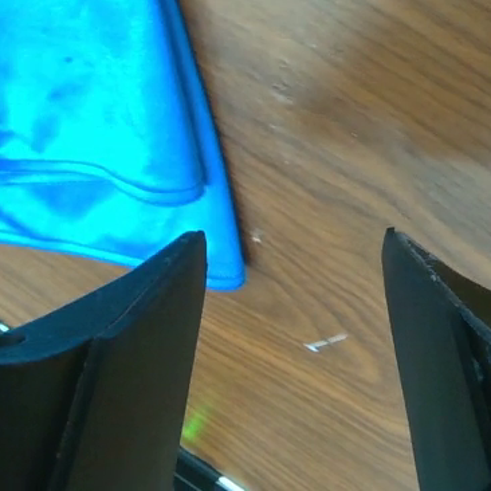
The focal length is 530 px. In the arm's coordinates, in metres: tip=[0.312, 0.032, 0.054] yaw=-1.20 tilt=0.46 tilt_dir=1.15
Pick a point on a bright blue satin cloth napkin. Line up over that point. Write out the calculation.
Bright blue satin cloth napkin: pixel (35, 114)
Where the gripper would land: (337, 162)
Error right in the picture ≈ -0.136 m
Error up in the picture ≈ -0.003 m
Picture right, in the arm's axes = (cos(yaw), sin(yaw)) = (cos(-1.20), sin(-1.20)) = (0.362, -0.932)
Picture up, in the arm's axes = (-sin(yaw), cos(yaw)) = (0.932, 0.362)
Move = error right × picture right + error up × picture up = -0.136 × (0.362, -0.932) + (-0.003) × (0.932, 0.362) = (-0.052, 0.126) m
Target = tip + move = (0.312, 0.032) + (-0.052, 0.126) = (0.260, 0.158) m
Length of the move = √((-0.052)² + 0.126²) = 0.136 m
Already lined up (within 0.02 m)? 0.136 ≥ 0.02, so no
